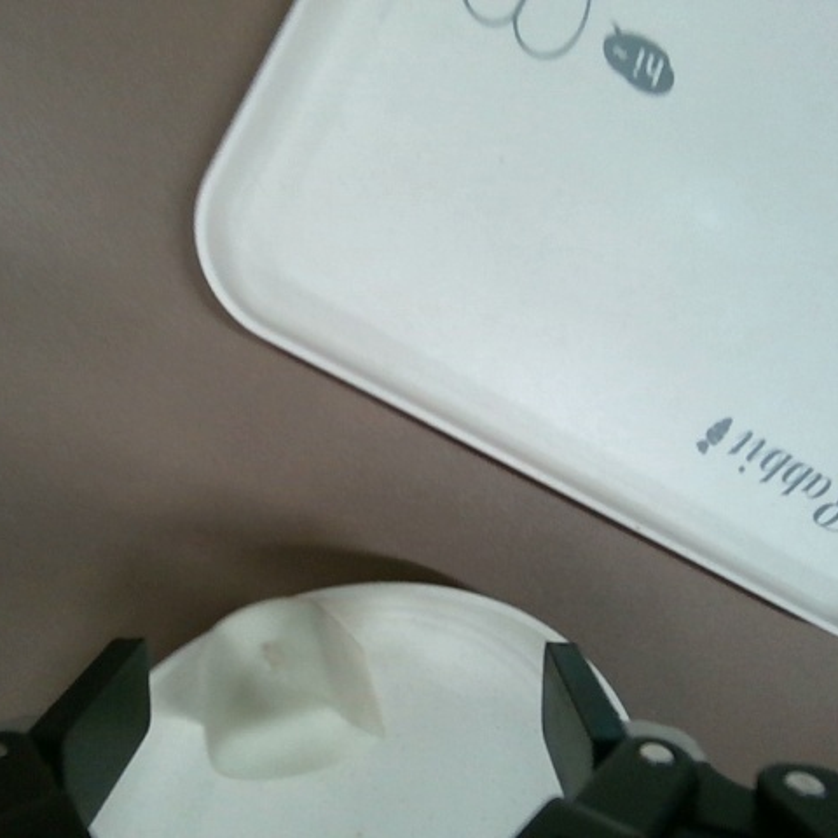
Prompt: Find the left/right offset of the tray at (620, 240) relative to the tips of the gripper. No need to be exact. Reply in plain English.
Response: Centering the tool tip on the tray at (620, 240) calls for a sideways translation of 88 millimeters to the right.

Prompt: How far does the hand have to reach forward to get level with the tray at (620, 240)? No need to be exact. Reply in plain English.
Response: Only counting the approach direction, the tray at (620, 240) is forward of the fingertip plane by 72 millimeters.

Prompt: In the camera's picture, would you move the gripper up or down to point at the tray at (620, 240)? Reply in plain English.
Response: In this camera frame, the fingers aim at the tray at (620, 240) once they move up.

